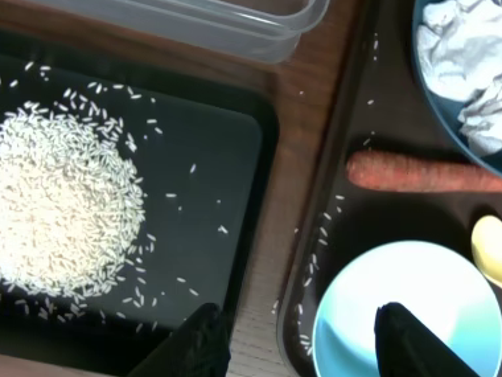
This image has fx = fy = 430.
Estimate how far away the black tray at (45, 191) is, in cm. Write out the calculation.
Real size ≈ 20.0 cm
Edges: (7, 353), (79, 51)
Size in pixels = √((79 − 7)² + (353 − 51)²) = 310 px
Depth = focal length × real size / size in pixels = 430 × 20.0 / 310 = 27.7 cm
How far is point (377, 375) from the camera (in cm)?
29.7
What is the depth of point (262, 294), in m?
0.301
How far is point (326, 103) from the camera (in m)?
0.310
